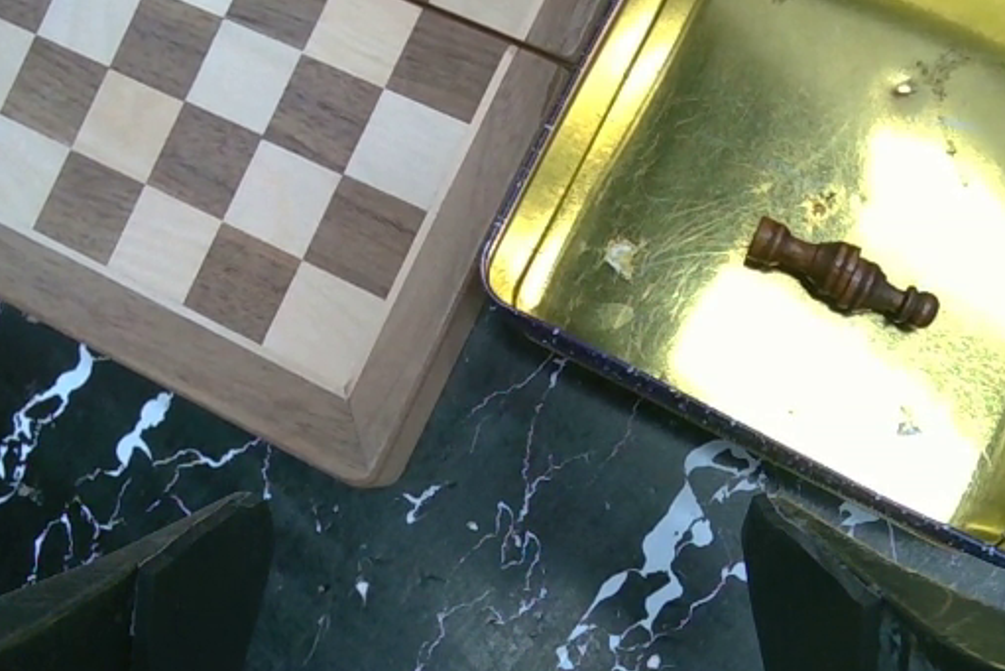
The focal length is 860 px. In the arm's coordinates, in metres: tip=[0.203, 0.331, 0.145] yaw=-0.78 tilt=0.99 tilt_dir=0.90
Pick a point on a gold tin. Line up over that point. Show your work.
Gold tin: pixel (695, 91)
Spot straight below the gripper: (584, 511)
Gap right in the image: about 0.040 m
Gap up in the image: about 0.133 m
Image right, in the arm's axes = (cos(yaw), sin(yaw)) = (cos(-0.78), sin(-0.78)) = (0.711, -0.703)
Image up, in the arm's axes = (-sin(yaw), cos(yaw)) = (0.703, 0.711)
Move = gap right * image right + gap up * image up = 0.040 * (0.711, -0.703) + 0.133 * (0.703, 0.711) = (0.122, 0.066) m
Target = tip + move = (0.203, 0.331) + (0.122, 0.066) = (0.325, 0.397) m
Length of the move = sqrt(0.122^2 + 0.066^2) = 0.139 m
Lined up before the move (within 0.02 m)? 0.139 >= 0.02, so no
